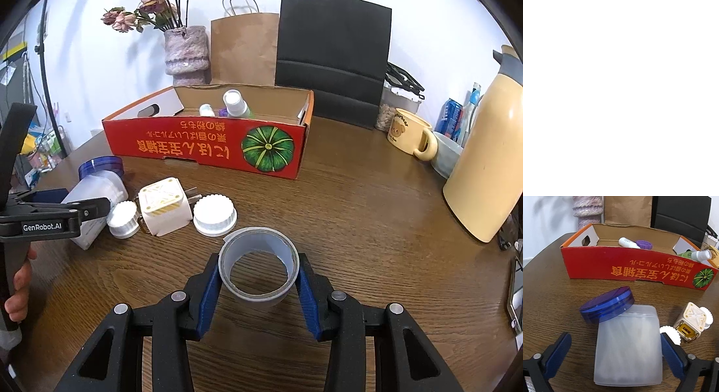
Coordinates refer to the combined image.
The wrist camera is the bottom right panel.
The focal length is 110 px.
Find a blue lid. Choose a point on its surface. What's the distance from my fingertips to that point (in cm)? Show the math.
Where the fingertips would meet: pixel (614, 330), depth ≈ 13.1 cm
Blue lid: pixel (607, 304), depth ≈ 10.2 cm
Forward = object depth − fingertip depth = 10.2 − 13.1 = -2.9 cm
Right of the fingertips ≈ -0.6 cm
Down from the fingertips ≈ -3.2 cm
Total distance = √(forward² + right² + down²) = √((-2.9)² + (-0.6)² + (-3.2)²) = 4.4 cm
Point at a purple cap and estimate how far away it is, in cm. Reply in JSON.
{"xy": [644, 244], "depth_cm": 29.2}
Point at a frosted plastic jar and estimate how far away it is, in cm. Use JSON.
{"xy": [627, 345], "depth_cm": 9.3}
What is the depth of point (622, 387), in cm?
9.4
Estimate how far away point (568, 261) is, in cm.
17.3
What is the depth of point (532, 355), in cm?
10.7
